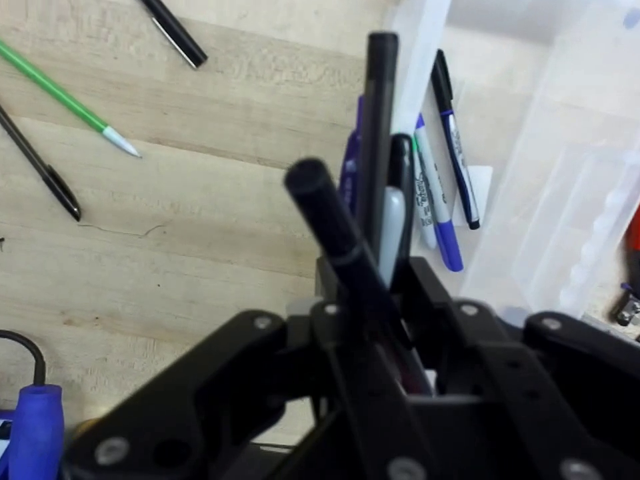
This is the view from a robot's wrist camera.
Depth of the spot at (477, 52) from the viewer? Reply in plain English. Maybe 14.1 in.
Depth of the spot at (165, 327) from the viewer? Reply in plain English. Maybe 17.3 in.
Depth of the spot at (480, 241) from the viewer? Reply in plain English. Maybe 16.6 in.
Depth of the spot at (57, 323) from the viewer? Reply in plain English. Maybe 17.0 in.
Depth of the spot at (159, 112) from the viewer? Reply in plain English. Maybe 14.2 in.
